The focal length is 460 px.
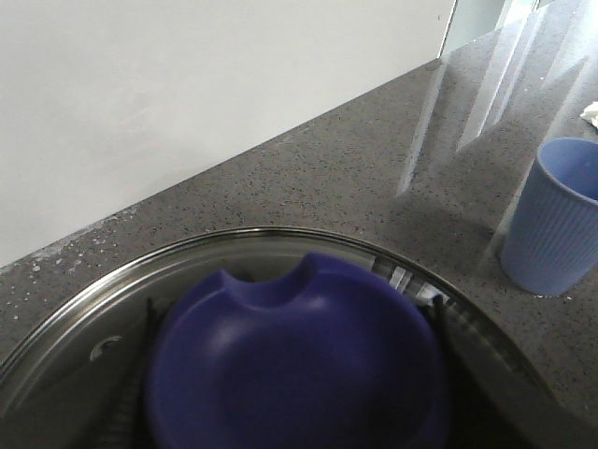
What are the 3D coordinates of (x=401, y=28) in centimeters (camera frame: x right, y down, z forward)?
(12.8, -22.1, 58.2)

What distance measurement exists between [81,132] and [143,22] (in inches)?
3.55

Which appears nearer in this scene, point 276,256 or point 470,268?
point 276,256

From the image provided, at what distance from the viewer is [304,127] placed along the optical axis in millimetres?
519

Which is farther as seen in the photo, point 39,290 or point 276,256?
point 39,290

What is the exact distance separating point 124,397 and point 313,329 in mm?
38

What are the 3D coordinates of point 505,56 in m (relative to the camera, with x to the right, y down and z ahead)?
(0.315, -0.225, 0.706)

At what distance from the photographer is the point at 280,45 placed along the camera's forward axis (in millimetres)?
439

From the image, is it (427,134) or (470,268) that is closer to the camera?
(470,268)

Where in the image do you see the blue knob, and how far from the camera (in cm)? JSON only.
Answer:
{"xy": [299, 359], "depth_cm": 9.4}

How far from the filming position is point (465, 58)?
0.688 meters

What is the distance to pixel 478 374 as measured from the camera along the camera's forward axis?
0.078m

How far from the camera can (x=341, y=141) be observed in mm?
504

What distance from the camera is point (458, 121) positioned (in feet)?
1.813

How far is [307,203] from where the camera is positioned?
16.83 inches

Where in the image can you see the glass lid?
[234,257]

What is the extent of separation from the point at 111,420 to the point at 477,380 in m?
0.058

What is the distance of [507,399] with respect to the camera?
0.230ft

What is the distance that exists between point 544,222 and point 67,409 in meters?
0.333
